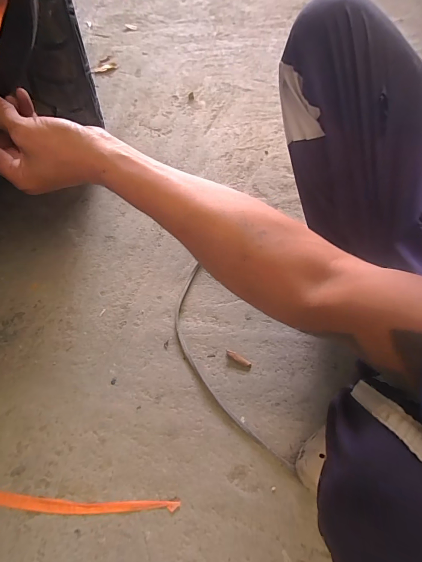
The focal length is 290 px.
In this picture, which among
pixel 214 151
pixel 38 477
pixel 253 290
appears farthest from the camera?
pixel 214 151

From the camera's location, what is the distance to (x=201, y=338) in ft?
1.94

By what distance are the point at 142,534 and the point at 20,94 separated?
0.60m

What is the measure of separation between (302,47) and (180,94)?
722 mm

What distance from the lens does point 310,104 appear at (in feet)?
1.41

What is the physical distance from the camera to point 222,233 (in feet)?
0.85

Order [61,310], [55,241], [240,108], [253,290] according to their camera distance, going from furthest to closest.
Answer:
[240,108]
[55,241]
[61,310]
[253,290]

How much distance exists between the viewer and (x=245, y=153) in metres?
0.88

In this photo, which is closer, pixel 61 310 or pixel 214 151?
pixel 61 310

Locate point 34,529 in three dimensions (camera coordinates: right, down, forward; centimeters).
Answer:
(-27.4, 38.5, 40.7)

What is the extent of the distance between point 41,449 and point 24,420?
6.0 cm

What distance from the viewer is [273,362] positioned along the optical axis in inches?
22.63

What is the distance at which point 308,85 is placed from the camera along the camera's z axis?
42.3cm

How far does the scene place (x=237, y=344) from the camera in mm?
591

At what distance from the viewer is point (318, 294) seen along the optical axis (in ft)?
0.79

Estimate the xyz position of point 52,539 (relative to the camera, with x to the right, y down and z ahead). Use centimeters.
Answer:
(-24.3, 39.7, 40.5)

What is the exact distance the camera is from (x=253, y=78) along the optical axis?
1090mm

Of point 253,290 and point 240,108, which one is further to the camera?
point 240,108

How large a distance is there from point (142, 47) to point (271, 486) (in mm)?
1457

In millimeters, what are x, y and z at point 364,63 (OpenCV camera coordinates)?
(175, -251, 373)

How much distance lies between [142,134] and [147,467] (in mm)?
880

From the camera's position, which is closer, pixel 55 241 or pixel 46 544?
pixel 46 544

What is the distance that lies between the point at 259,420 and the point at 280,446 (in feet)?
0.18
